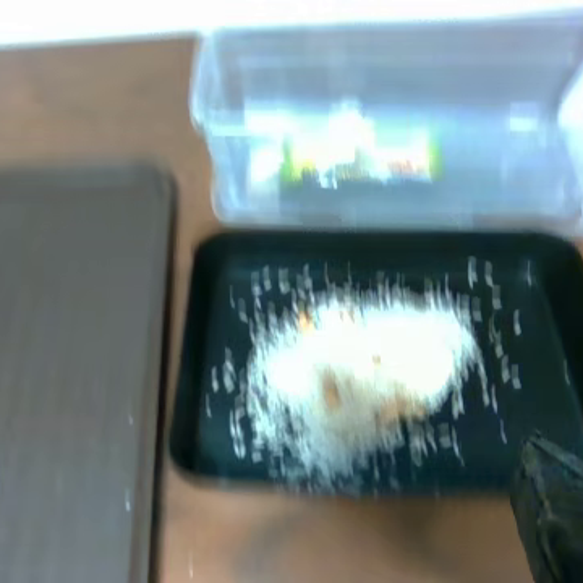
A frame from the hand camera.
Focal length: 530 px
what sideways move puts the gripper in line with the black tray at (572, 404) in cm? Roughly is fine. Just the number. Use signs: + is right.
21
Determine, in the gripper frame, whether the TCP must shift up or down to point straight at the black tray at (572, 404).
down
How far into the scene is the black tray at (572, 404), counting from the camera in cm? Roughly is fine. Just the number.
34
